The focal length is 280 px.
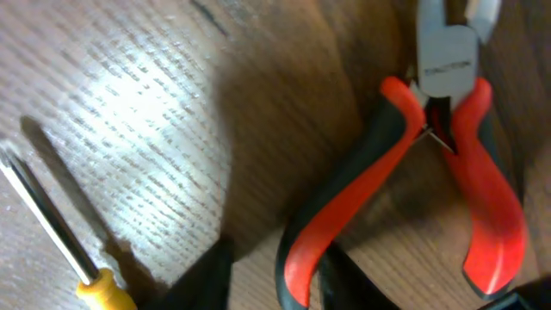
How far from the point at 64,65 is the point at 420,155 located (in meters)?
0.095

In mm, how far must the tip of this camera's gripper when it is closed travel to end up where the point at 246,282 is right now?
19

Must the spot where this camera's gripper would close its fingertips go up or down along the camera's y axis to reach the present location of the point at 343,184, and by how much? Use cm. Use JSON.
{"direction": "up", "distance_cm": 2.6}

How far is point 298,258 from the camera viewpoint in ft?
0.270

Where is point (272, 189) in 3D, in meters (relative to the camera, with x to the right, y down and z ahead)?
(-0.002, 0.010, 0.084)

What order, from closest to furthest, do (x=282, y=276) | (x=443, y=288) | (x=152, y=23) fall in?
(x=152, y=23), (x=282, y=276), (x=443, y=288)

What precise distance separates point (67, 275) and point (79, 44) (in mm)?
82

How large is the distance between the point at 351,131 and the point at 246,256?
5.6 centimetres

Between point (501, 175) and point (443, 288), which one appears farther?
point (443, 288)

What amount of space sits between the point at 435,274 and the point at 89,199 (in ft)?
0.405

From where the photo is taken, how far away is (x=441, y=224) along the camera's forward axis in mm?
94

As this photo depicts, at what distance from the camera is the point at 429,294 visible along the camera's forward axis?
11.2 centimetres

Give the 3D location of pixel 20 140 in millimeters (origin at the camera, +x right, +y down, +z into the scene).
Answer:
(-68, -4, 73)

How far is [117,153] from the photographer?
0.251ft

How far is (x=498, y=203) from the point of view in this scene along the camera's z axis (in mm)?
76

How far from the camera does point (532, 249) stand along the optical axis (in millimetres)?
102

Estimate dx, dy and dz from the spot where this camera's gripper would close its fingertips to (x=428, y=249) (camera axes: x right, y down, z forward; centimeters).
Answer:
(5.5, 0.0, 0.4)

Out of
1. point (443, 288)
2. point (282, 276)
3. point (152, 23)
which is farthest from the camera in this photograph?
point (443, 288)

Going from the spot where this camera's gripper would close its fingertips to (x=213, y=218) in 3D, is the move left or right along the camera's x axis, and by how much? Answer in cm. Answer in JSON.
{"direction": "left", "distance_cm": 1.9}

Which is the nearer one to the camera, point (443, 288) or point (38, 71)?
point (38, 71)

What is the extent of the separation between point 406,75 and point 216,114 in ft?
0.161

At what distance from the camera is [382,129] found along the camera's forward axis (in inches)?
2.65

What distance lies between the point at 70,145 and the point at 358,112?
0.078m

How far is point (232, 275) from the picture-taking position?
0.101 m

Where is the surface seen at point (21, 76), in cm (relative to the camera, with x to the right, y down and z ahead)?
(-6.1, -1.9, 6.6)

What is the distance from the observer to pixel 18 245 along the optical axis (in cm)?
9.1
